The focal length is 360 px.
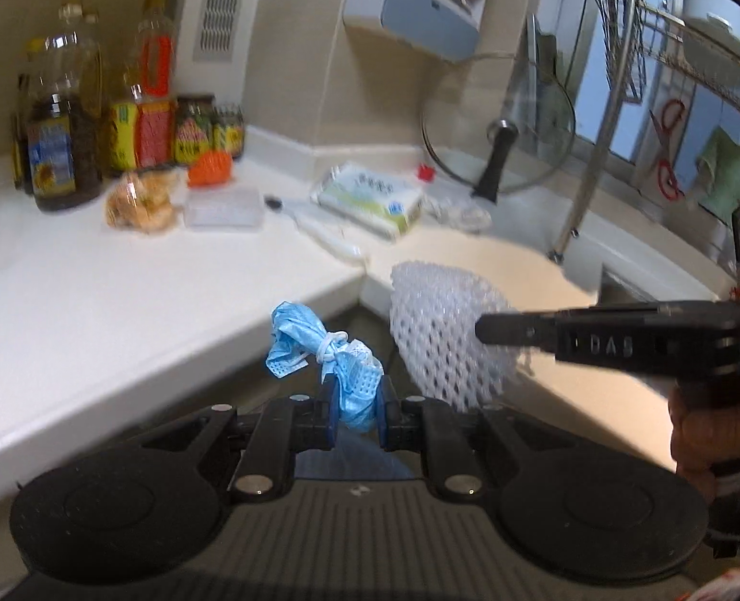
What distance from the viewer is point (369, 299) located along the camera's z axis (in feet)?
1.197

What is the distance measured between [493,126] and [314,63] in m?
0.368

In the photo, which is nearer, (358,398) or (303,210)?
(358,398)

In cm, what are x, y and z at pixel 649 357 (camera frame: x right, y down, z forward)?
(9.6, 2.0, 9.3)

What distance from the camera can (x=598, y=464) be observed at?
0.193ft

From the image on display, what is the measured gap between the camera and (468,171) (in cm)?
80.6

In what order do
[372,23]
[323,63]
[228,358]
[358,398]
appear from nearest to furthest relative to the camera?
[358,398]
[228,358]
[372,23]
[323,63]

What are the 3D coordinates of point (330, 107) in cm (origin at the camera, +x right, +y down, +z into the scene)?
(-5.9, -29.3, 48.4)

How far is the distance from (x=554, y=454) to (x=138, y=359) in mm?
241

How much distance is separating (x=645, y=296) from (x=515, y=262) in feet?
1.250

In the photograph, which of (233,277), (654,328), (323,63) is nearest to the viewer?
(654,328)

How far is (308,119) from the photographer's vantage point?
1.626 feet

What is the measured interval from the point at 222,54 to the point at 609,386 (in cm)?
75.7

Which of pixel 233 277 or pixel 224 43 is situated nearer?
pixel 233 277

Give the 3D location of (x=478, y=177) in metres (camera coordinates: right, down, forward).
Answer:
(0.262, -0.295, 0.798)

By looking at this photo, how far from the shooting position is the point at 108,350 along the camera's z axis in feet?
0.657

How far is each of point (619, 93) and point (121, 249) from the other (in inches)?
26.40

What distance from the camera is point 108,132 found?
1.277ft

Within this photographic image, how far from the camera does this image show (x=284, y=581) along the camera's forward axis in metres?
0.037

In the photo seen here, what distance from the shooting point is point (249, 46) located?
1.688ft

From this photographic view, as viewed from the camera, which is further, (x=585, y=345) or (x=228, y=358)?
(x=228, y=358)

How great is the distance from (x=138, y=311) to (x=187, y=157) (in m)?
0.374

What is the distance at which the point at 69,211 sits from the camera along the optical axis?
333 mm
